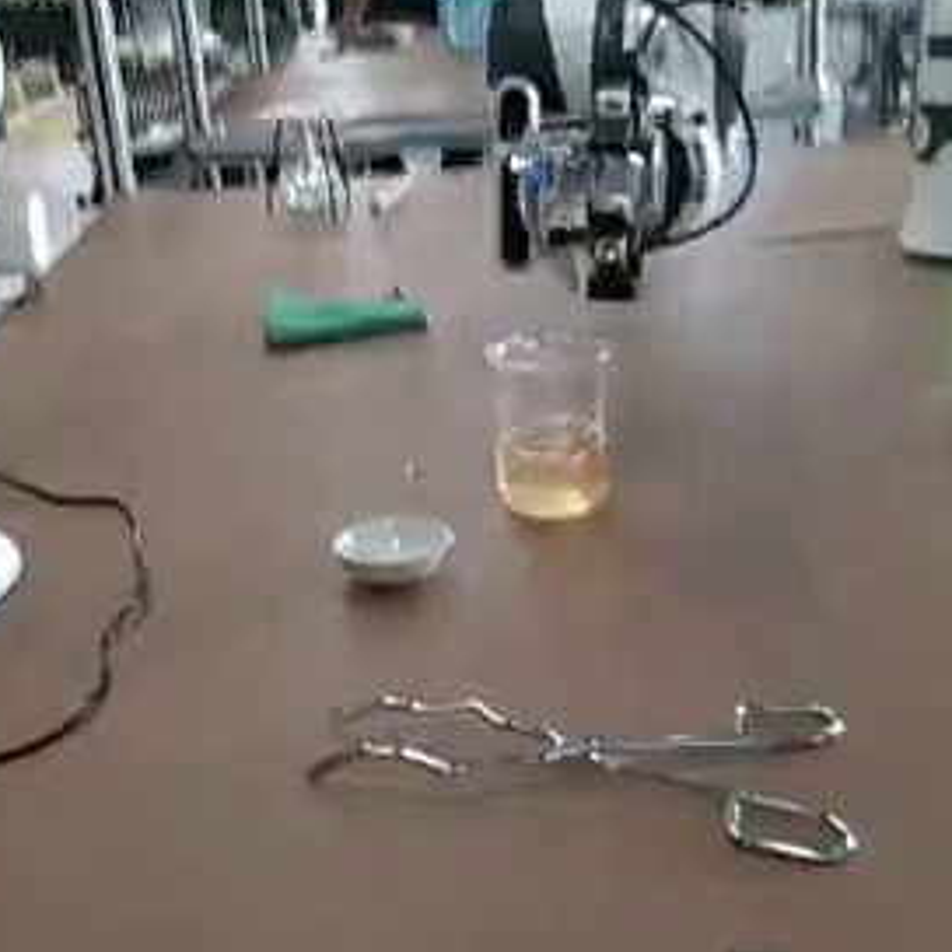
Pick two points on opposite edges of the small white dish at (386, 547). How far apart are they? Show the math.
Actual size ≈ 6.1 cm
Edge pixels: (337, 553), (446, 553)
Apparent size = 446 − 337 = 109 px
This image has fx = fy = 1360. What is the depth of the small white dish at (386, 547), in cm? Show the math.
Depth = focal length × actual size ÷ apparent size = 1360 × 6.1 ÷ 109 = 76.1 cm
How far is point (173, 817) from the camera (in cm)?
58.6
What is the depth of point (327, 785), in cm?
59.8
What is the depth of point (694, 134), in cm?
97.0
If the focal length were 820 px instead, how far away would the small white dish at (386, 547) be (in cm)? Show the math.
Depth = focal length × actual size ÷ apparent size = 820 × 6.1 ÷ 109 = 45.9 cm
